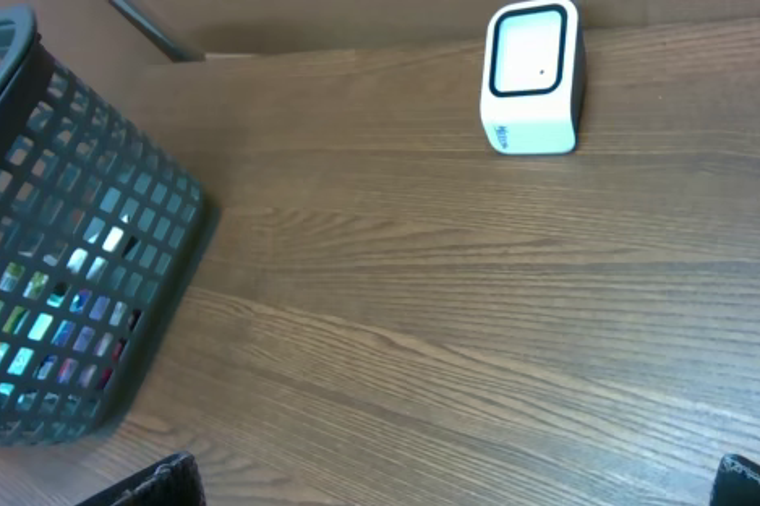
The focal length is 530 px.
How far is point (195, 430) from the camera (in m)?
0.581
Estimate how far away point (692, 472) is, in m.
0.378
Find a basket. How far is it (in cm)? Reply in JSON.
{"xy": [75, 210], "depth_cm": 52.8}
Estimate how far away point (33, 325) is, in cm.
51.2
